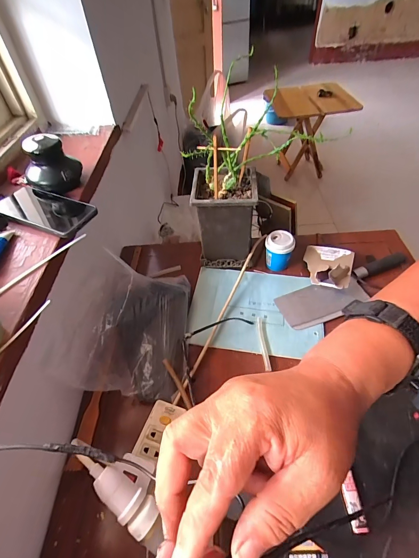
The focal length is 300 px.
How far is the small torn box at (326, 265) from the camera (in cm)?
62.1
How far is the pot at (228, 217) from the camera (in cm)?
62.9
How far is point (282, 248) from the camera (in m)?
0.615
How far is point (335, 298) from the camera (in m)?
0.582
